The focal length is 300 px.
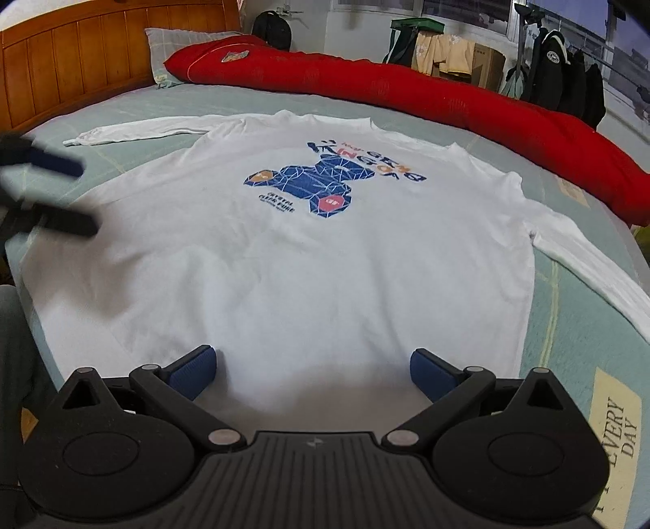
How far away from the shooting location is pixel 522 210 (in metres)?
0.287

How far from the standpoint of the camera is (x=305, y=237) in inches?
8.19

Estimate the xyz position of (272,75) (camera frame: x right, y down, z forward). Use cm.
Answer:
(-12.2, -59.3, 71.8)

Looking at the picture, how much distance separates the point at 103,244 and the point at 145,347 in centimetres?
11.1

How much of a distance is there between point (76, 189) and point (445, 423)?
1.315 feet

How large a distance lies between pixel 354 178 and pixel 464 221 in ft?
0.376

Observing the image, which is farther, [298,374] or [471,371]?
[298,374]

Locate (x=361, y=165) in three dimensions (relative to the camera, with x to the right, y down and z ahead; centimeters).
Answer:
(5.0, -12.4, 30.6)

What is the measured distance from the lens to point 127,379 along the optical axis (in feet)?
0.270

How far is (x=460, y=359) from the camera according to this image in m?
0.147

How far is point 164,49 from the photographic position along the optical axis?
3.049 ft

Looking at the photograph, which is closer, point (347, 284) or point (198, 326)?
point (198, 326)

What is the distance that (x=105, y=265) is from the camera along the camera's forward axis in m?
0.179

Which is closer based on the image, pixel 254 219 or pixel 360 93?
pixel 254 219

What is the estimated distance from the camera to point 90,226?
12.2 centimetres

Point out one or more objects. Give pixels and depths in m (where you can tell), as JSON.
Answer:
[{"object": "pillow", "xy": [174, 49], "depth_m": 0.955}, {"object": "wooden headboard", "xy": [81, 53]}]

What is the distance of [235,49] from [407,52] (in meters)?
1.069

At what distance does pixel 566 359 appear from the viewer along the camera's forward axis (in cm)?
14.9
